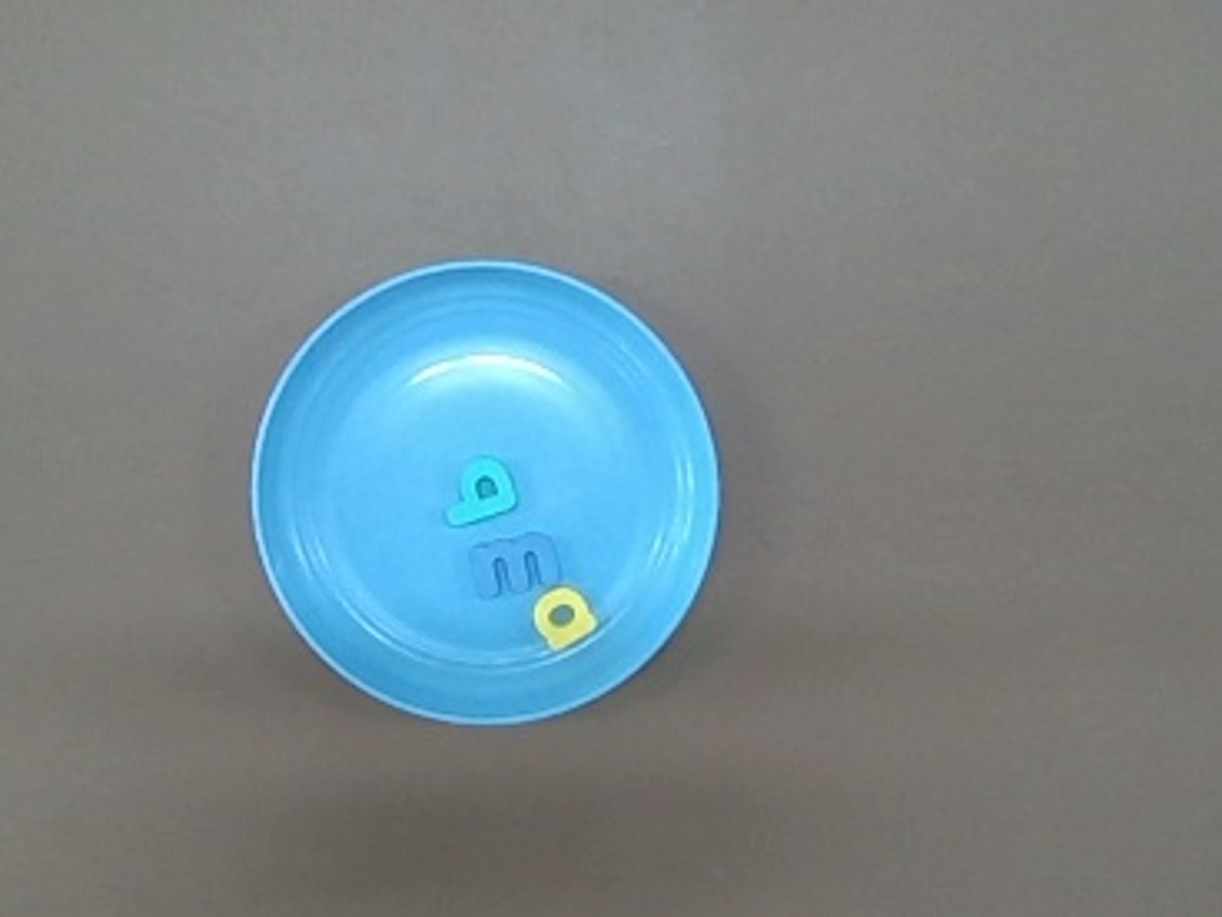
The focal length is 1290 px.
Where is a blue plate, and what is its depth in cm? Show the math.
Pixel: (483, 486)
Opposite edges: (254, 493), (718, 493)
Size in pixels = 718 - 254 = 464 px
Actual size ≈ 19.7 cm
Distance = focal length * actual size / size in pixels = 1290 * 19.7 / 464 = 54.8 cm
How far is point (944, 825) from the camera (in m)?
0.592
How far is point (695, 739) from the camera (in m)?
0.586
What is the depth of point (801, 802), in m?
0.591
